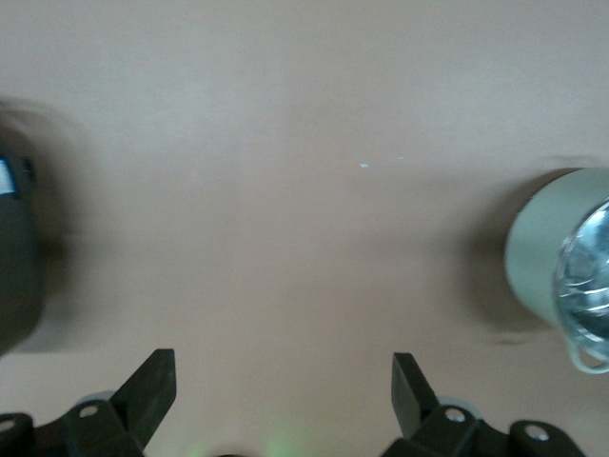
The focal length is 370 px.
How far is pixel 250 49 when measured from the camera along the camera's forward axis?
0.519 meters

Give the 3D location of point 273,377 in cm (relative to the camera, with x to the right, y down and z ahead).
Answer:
(-5.9, 25.3, 64.3)

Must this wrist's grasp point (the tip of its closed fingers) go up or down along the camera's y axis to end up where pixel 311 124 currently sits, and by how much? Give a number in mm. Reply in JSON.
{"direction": "up", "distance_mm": 222}

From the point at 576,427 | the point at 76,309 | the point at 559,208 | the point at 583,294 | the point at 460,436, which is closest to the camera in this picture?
the point at 460,436

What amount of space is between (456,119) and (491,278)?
0.261m

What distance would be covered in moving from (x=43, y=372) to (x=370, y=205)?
0.636m

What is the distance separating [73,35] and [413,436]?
0.642m

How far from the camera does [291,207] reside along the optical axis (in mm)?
571

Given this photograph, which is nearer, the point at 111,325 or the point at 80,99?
the point at 80,99

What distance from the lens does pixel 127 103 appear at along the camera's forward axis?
536 millimetres

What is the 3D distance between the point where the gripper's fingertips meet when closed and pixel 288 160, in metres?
0.426

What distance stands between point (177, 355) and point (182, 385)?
0.193ft

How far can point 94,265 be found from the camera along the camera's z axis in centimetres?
59.6

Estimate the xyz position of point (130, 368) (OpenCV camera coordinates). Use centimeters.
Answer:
(-31.0, 23.9, 64.2)

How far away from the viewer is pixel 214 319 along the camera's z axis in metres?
0.618

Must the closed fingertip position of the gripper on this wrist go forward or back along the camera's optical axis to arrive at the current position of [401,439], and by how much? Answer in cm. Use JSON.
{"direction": "back", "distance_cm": 7.7}

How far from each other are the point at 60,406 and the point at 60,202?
14.79 inches

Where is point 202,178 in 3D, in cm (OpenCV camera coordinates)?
(-16.0, -8.2, 56.2)

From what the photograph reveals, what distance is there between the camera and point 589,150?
55.2 centimetres

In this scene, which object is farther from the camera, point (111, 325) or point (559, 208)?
point (111, 325)

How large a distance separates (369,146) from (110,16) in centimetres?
40.7

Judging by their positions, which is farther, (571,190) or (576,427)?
(576,427)

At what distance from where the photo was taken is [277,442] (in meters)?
0.674

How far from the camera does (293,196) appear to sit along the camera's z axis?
1.862ft

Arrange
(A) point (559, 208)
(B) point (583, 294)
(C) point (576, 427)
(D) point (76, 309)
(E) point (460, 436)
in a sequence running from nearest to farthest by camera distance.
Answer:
(E) point (460, 436) < (A) point (559, 208) < (B) point (583, 294) < (D) point (76, 309) < (C) point (576, 427)

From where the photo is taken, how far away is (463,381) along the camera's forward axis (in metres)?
0.643

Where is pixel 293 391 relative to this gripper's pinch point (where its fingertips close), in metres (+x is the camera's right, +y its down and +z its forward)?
(-0.014, 0.219, 0.485)
